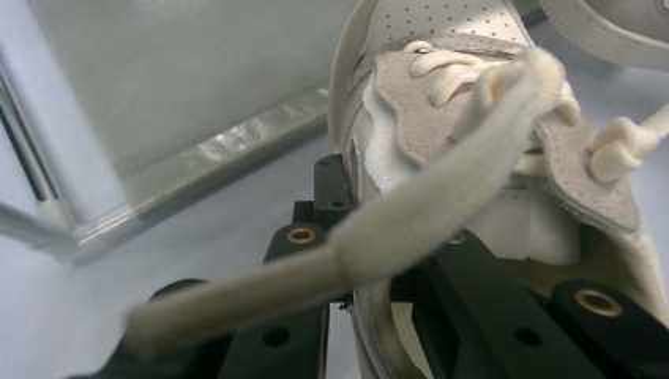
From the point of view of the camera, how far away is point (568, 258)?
0.096 metres

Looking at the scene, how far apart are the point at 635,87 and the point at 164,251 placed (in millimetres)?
331

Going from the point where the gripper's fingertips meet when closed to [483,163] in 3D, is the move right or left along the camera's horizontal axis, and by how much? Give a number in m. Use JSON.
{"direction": "right", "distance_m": 0.031}

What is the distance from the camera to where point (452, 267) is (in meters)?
0.068

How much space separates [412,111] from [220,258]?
116mm

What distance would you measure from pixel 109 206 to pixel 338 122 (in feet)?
0.397

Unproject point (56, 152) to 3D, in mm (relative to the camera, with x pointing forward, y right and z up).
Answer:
(168, -138, 19)

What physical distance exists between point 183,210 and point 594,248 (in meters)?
0.165

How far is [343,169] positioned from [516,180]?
1.95 inches

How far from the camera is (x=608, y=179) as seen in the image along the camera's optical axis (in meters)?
0.086

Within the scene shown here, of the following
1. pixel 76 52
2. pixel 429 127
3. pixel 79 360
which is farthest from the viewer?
pixel 76 52

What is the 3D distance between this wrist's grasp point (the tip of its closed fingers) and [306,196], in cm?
7.8

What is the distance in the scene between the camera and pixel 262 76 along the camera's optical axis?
20.1 centimetres

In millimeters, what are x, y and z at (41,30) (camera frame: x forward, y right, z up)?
(188, -162, 88)

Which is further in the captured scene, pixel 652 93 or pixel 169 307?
pixel 652 93

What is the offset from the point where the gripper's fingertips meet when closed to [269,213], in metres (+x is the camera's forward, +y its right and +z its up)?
(0.069, -0.038, -0.017)

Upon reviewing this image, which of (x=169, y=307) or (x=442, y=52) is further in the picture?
(x=442, y=52)

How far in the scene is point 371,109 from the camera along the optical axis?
0.106 m

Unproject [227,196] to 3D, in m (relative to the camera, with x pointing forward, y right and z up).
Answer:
(0.176, -0.055, -0.003)

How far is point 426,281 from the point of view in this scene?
0.234 ft

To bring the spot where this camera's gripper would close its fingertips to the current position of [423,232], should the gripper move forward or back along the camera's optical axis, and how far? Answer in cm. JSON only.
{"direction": "back", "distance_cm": 3.3}

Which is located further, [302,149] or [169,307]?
[302,149]

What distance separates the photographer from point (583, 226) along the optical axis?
3.68 inches

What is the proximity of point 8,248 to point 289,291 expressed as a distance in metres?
0.166

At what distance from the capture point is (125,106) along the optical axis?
0.181 meters

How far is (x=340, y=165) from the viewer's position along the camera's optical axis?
0.112m

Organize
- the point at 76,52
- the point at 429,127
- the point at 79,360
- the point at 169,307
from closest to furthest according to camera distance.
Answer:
the point at 169,307, the point at 429,127, the point at 79,360, the point at 76,52
